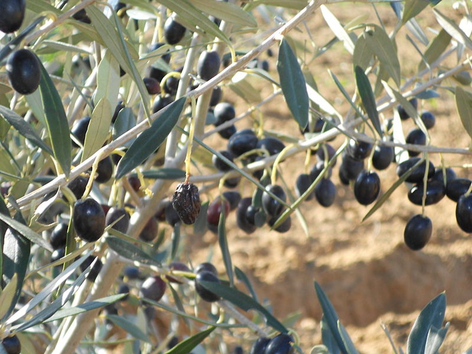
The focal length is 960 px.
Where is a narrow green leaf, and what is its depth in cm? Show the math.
Pixel: (56, 122)
Edges: (40, 61), (68, 175)
Size in the image = √((68 - 40)² + (175 - 61)²) = 117 px
True size ≈ 5.0 cm
Distance from the camera = focal length × true size / size in the image = 960 × 5.0 / 117 = 41.0 cm
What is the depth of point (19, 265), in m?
0.416
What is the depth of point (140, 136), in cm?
39.9
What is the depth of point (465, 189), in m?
0.499
